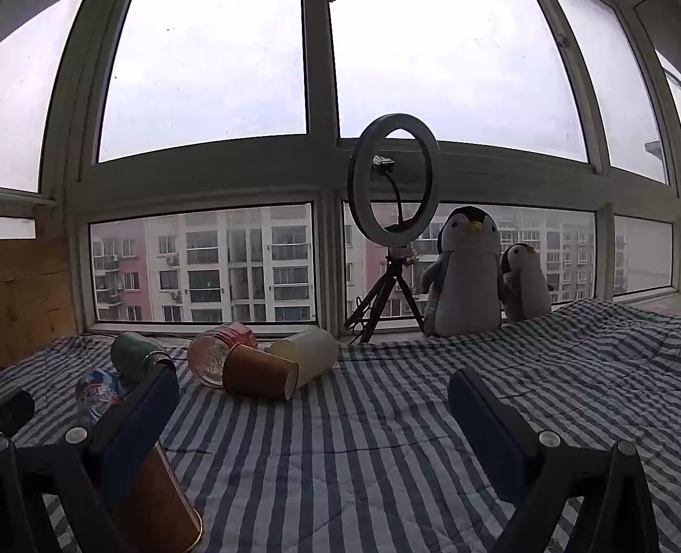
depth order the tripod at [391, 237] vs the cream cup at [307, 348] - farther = the tripod
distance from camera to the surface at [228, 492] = 21 centimeters
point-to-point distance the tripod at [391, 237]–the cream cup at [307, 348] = 27 centimeters
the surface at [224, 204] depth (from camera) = 70 centimeters
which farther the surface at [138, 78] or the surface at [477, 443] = the surface at [138, 78]
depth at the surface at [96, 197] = 64 centimeters
